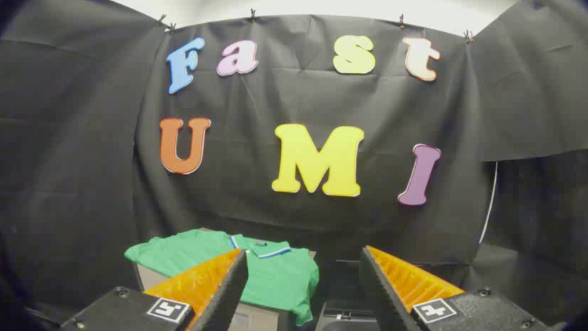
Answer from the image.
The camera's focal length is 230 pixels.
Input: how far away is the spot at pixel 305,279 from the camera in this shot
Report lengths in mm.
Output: 434mm
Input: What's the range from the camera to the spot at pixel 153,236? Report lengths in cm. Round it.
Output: 113cm
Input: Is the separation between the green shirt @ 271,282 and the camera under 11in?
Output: no
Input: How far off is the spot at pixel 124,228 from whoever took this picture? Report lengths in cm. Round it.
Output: 97cm
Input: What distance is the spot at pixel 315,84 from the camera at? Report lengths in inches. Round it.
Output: 40in
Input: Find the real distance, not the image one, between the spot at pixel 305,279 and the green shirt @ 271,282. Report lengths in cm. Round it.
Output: 7cm
